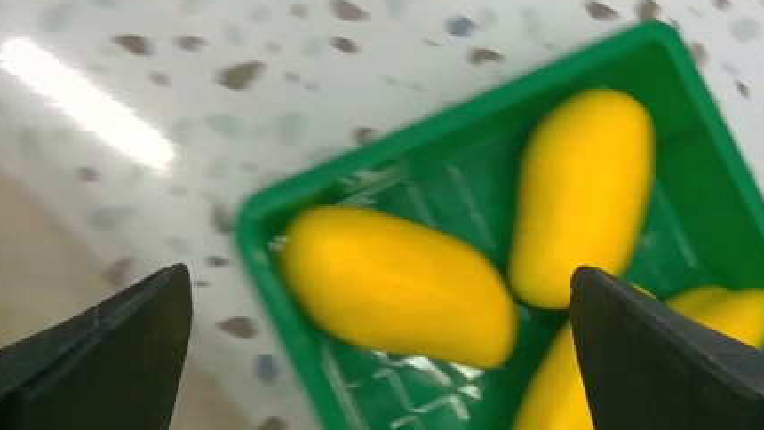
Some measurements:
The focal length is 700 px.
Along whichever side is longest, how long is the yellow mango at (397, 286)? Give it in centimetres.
11 centimeters
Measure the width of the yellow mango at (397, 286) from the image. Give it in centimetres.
6 centimeters
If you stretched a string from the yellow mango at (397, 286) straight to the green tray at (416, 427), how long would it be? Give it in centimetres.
9 centimeters
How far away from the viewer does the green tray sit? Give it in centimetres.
36 centimeters
